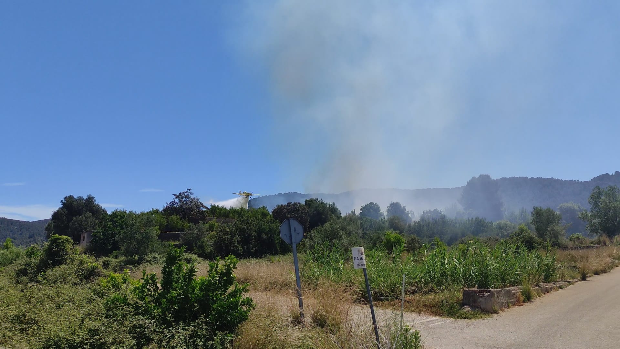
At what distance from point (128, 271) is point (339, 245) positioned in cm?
1121

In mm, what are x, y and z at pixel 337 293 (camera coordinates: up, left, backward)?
(-2462, -563, -7633)

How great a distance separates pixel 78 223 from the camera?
44625mm

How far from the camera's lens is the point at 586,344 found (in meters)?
5.86

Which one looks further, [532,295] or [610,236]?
[610,236]

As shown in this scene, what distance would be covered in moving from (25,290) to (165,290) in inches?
259

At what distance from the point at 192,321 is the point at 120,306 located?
1.15m

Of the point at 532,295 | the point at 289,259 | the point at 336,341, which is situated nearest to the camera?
the point at 336,341

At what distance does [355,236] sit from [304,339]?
20282 mm

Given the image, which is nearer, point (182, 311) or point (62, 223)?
point (182, 311)

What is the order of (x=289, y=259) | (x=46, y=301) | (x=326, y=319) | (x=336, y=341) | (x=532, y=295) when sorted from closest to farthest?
1. (x=336, y=341)
2. (x=326, y=319)
3. (x=46, y=301)
4. (x=532, y=295)
5. (x=289, y=259)

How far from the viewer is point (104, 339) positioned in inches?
179

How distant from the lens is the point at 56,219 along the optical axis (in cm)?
4659

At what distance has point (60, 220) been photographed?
46156 mm

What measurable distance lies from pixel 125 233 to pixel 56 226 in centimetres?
2892

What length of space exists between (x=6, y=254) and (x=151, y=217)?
32.2ft

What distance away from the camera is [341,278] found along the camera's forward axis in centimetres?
1106

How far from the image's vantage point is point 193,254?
25969mm

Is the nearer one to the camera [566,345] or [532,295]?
[566,345]

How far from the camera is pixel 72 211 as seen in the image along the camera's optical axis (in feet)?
154

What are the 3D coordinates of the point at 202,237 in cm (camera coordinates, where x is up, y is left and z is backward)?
(-533, 909, -3120)

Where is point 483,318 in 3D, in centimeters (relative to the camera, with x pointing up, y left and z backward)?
(-306, -371, -788)

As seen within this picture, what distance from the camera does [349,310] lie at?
6.53 m
